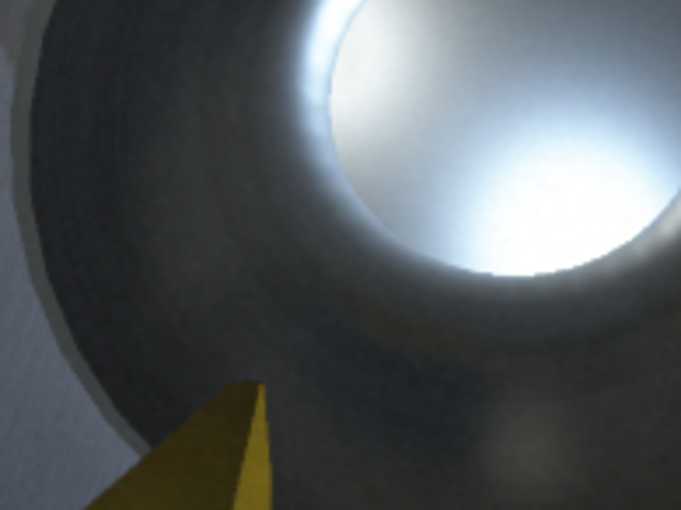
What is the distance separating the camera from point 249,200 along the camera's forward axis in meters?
0.236

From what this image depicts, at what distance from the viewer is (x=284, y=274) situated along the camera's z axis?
24.3 centimetres

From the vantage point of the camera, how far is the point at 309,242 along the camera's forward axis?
0.244 metres

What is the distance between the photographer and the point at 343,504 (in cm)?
24.0

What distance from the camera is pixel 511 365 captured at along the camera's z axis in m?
0.253

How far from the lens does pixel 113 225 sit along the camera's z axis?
0.711 feet

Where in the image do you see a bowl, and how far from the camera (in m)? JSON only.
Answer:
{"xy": [553, 110], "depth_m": 0.231}
